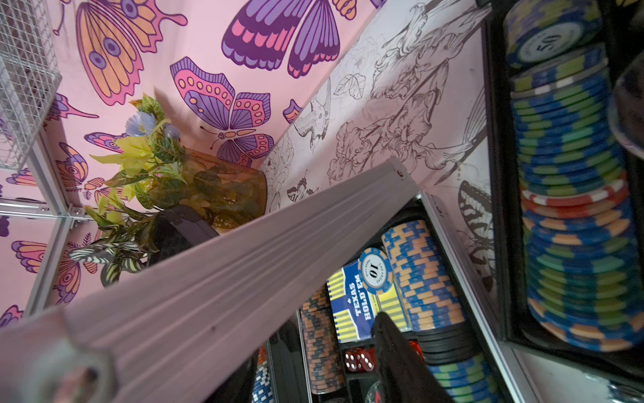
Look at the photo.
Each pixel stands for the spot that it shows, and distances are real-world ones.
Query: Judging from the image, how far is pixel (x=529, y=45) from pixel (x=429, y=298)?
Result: 16.3 centimetres
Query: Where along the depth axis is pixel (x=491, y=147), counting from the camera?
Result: 14.8 centimetres
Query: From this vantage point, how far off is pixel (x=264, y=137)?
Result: 52.1 centimetres
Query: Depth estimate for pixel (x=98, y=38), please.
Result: 32.1 centimetres
